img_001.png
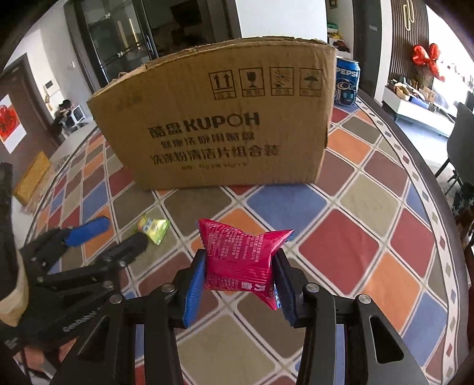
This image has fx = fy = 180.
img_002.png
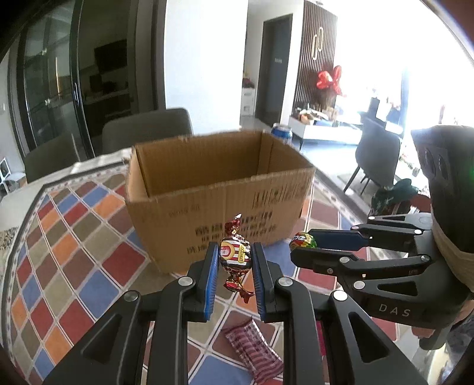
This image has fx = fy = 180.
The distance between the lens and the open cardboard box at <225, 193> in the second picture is 18.2 cm.
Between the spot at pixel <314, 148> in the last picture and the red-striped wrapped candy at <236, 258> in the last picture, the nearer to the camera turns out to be the red-striped wrapped candy at <236, 258> in the last picture.
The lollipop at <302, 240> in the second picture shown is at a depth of 15.2 cm.
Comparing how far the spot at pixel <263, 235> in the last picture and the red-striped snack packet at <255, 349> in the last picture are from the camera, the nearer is the red-striped snack packet at <255, 349> in the last picture.
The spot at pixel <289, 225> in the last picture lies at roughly 27.8 cm from the camera.
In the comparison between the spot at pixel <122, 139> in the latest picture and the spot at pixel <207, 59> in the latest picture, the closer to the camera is the spot at pixel <122, 139> in the latest picture.
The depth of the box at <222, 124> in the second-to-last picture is 14.1 cm.
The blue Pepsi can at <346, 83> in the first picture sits 26.3 cm from the camera.
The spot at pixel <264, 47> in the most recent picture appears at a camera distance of 237.5 cm.
